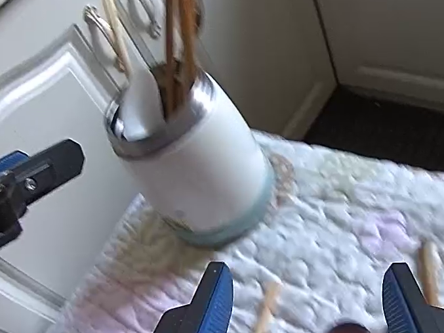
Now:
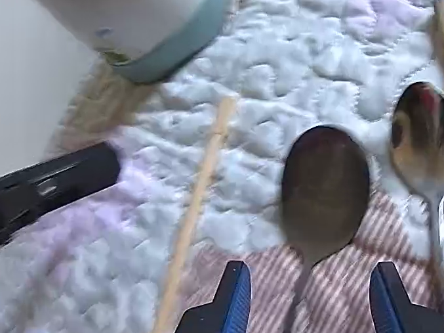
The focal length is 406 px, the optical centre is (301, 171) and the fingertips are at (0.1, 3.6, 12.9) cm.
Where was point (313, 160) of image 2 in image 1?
out of view
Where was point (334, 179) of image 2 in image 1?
out of view
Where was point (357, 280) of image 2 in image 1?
out of view
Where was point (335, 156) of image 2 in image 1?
out of view
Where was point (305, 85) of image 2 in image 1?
[331, 284]
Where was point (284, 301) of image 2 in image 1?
out of view
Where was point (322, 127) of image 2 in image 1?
[345, 320]
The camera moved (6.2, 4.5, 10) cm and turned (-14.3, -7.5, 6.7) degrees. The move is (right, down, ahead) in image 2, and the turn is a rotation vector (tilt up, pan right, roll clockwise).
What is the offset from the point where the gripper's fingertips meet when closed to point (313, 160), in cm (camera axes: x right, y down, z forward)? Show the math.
Same point in image 1: out of view, so can't triangulate
Depth by eye: about 15.9 cm
Right of the camera = (x - centre x) * depth / focal length = (313 - 301) * 15.9 / 406 = 0.5 cm
Down from the camera = (y - centre y) * depth / focal length = (160 - 171) * 15.9 / 406 = -0.4 cm
Offset = (right, down, depth) - fingertips = (0.5, -0.4, 15.9) - (0.1, 3.6, 12.9) = (0.4, -4.0, 3.0) cm
Would the fingertips close on that exact spot? no
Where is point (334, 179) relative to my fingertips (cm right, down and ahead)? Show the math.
Same point in image 1: out of view, so can't triangulate
Depth by eye: about 15.6 cm
Right of the camera = (x - centre x) * depth / focal length = (334 - 301) * 15.6 / 406 = 1.3 cm
Down from the camera = (y - centre y) * depth / focal length = (179 - 171) * 15.6 / 406 = 0.3 cm
Offset = (right, down, depth) - fingertips = (1.3, 0.3, 15.6) - (0.1, 3.6, 12.9) = (1.2, -3.3, 2.7) cm
Would the fingertips close on that exact spot? no
